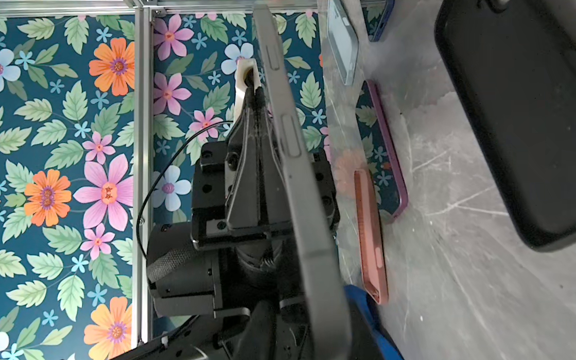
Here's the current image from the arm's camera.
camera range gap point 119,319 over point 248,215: 53.9cm
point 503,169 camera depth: 19.2cm
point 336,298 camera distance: 7.8cm
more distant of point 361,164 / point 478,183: point 361,164
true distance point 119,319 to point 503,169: 76.8cm
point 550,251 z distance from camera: 16.4cm
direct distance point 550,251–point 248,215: 15.5cm
